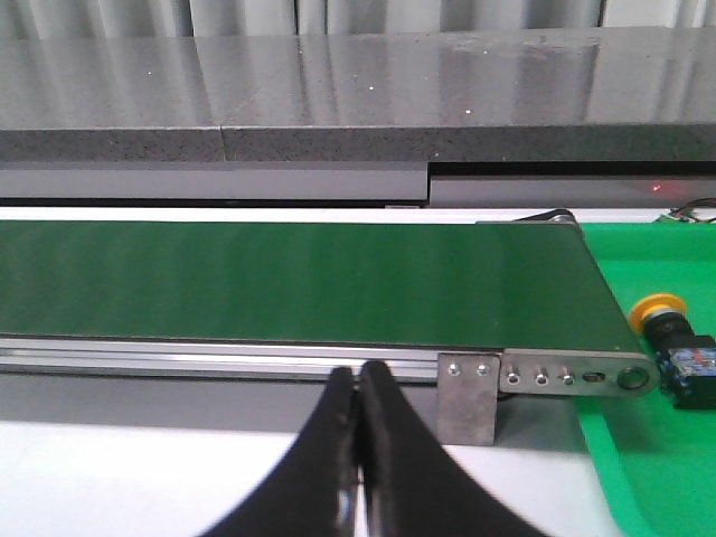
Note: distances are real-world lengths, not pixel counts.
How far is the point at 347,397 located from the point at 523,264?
0.983 ft

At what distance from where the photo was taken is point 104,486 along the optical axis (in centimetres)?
31.6

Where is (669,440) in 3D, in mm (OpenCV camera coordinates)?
(184, 108, 325)

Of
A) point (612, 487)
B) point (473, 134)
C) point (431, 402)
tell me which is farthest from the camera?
point (473, 134)

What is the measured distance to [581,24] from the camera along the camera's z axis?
3.789 feet

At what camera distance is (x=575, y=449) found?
1.065 ft

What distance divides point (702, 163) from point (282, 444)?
516 millimetres

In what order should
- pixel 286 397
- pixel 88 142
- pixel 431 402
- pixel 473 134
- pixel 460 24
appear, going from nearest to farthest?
pixel 431 402 → pixel 286 397 → pixel 473 134 → pixel 88 142 → pixel 460 24

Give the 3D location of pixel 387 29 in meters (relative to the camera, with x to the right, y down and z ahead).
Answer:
(0.073, -0.496, 1.216)

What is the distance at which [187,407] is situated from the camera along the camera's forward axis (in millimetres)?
367

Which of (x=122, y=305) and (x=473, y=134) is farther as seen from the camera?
(x=473, y=134)

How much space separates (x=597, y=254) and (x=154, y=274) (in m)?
0.37

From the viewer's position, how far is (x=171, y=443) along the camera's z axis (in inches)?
13.41

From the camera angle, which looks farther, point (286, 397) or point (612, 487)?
point (286, 397)

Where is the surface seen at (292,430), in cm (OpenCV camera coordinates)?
(-3.9, 11.0, 34.7)

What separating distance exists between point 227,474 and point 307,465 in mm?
270

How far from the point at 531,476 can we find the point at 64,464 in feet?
0.89

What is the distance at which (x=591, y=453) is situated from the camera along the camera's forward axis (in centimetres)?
28.9

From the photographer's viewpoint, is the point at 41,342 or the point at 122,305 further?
the point at 122,305

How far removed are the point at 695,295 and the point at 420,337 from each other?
0.908 feet

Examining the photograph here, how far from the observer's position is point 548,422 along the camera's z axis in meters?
0.34

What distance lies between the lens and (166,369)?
0.33 m

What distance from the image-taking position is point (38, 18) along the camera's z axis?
4.070ft
